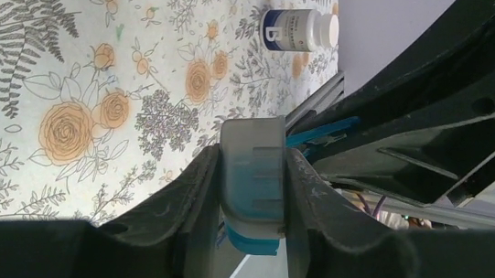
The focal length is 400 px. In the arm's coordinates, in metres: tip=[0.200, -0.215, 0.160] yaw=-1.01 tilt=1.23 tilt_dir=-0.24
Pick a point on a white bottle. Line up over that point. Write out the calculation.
White bottle: pixel (297, 31)
Where the gripper would land: (7, 120)
Error right in the image ≈ 0.310 m
Error up in the image ≈ 0.057 m
Image right, in the arm's axes = (cos(yaw), sin(yaw)) = (cos(-1.01), sin(-1.01)) = (0.532, -0.847)
Image up, in the arm's axes = (-sin(yaw), cos(yaw)) = (0.847, 0.532)
Move = error right × image right + error up × image up = 0.310 × (0.532, -0.847) + 0.057 × (0.847, 0.532) = (0.213, -0.232) m
New position = tip + move = (0.200, -0.215) + (0.213, -0.232) = (0.413, -0.447) m
Length of the move = √(0.213² + (-0.232)²) = 0.315 m
Lined up before the move (within 0.02 m)? 0.315 ≥ 0.02, so no
